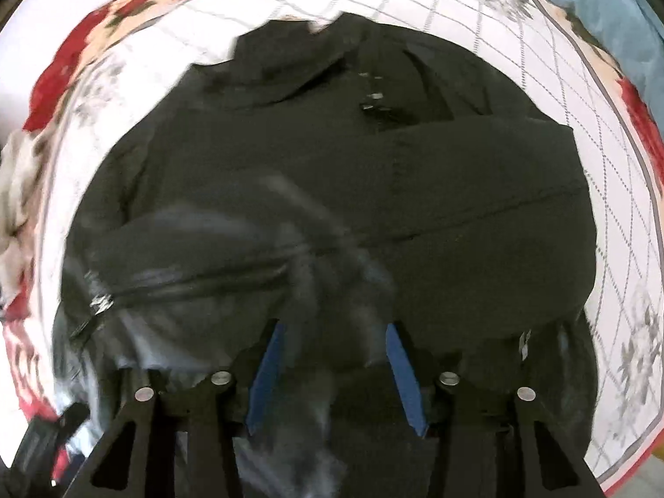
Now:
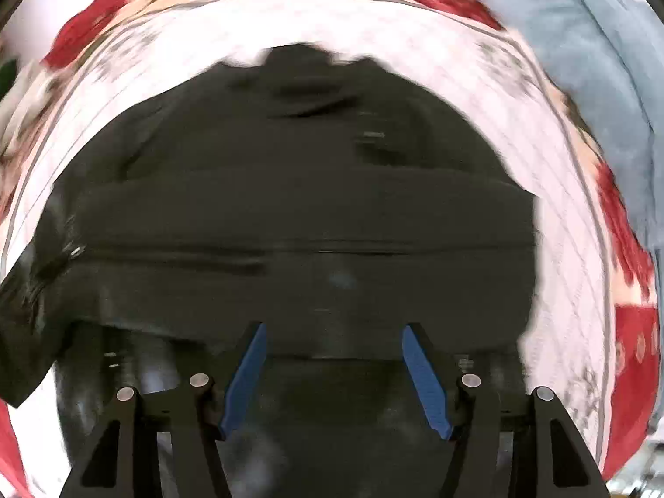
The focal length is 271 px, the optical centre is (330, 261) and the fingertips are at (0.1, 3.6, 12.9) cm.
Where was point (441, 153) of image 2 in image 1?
[458, 99]
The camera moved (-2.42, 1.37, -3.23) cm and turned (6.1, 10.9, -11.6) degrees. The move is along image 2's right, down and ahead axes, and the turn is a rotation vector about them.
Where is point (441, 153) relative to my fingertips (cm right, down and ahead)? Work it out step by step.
Match in image 1: (458, 99)
Lens distortion: too large to triangulate
Depth by eye ≈ 22.6 cm
Right of the camera ≈ 10.5 cm
Down from the camera ≈ -10.2 cm
From the fingertips = (right, down, depth) - fingertips = (10.5, -10.2, 22.6) - (0.1, 3.6, 12.9) = (10.4, -13.8, 9.7) cm
Between the fingers? no
